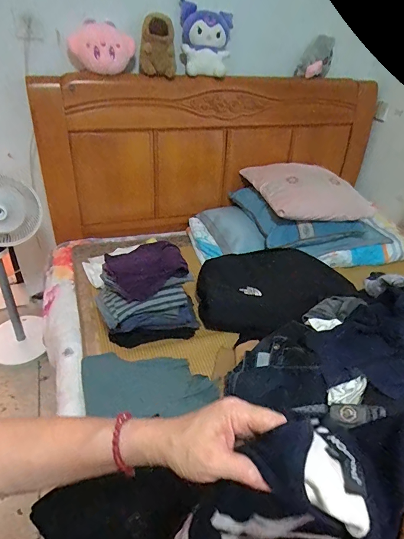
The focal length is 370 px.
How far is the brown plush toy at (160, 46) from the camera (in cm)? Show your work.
Edges: (157, 12), (157, 76)
True size: about 21.4 cm
Apparent size = 76 - 12 = 64 px
Distance = focal length * true size / apparent size = 370 * 21.4 / 64 = 123.7 cm
